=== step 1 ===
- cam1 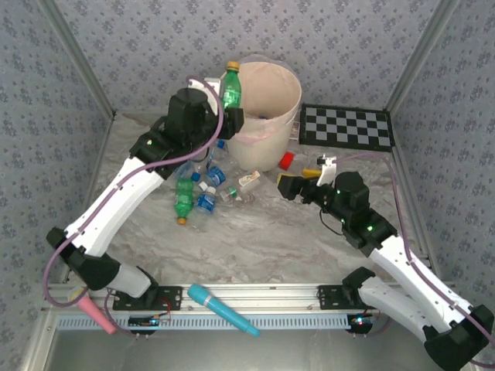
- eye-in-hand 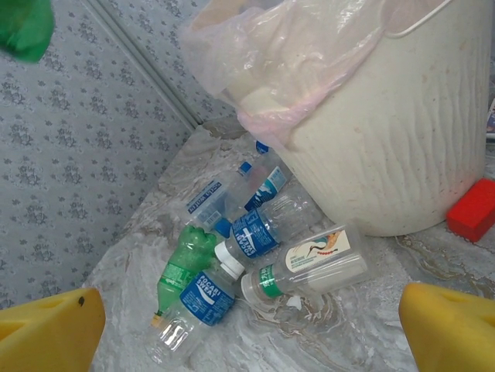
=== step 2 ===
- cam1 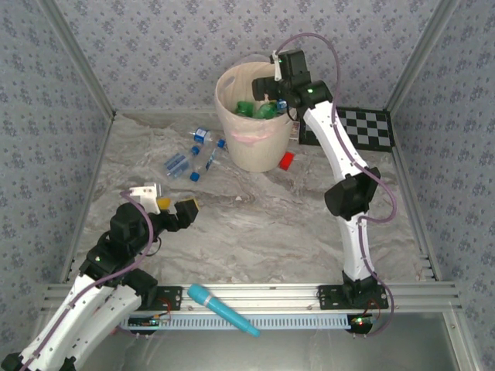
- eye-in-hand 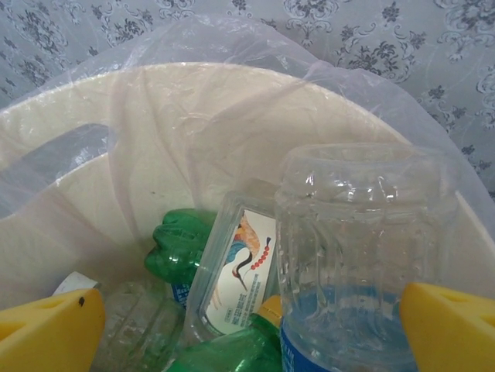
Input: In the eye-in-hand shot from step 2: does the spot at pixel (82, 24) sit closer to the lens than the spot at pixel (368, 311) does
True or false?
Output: false
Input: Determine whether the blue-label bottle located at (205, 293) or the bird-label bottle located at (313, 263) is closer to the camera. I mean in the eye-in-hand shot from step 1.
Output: The bird-label bottle is closer to the camera.
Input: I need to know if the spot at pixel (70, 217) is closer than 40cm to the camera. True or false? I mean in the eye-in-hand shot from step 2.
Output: true
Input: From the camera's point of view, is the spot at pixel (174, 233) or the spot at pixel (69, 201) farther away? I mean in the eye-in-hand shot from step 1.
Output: the spot at pixel (69, 201)
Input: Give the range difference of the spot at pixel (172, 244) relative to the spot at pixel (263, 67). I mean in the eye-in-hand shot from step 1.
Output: The spot at pixel (172, 244) sits 38.5cm further back.
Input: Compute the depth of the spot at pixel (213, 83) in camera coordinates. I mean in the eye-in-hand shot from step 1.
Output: The depth is 24.8cm.
